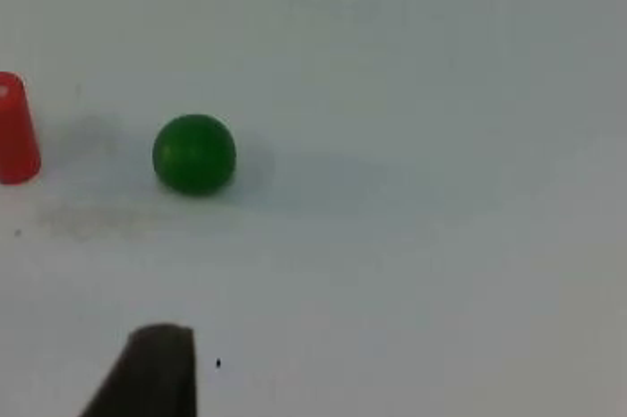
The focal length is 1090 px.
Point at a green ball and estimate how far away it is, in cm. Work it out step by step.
Location: (194, 151)
Opposite edges: (153, 155), (235, 155)
Span in the image = 235 − 153 = 82 px
Actual span ≈ 4.3 cm
Depth = focal length × actual span / span in the image = 1090 × 4.3 / 82 = 57.2 cm
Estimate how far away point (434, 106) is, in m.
0.63
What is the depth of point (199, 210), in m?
0.58
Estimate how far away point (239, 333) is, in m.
0.53
